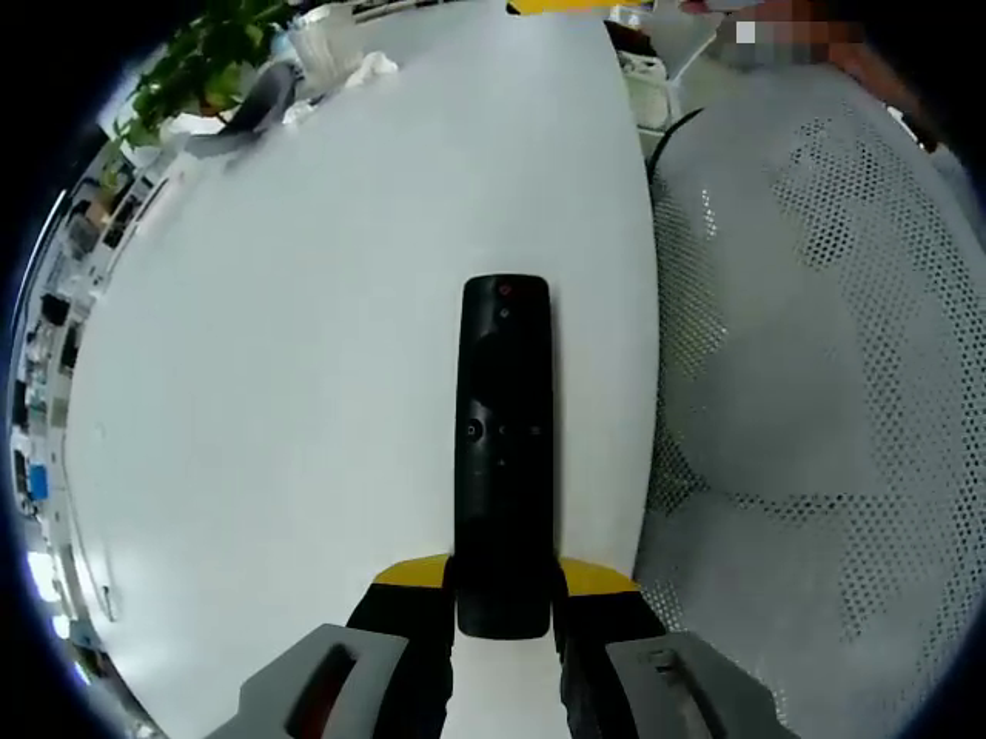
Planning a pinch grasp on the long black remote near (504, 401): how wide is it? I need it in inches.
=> 1.3 inches
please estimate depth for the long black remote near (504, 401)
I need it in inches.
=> 4.4 inches
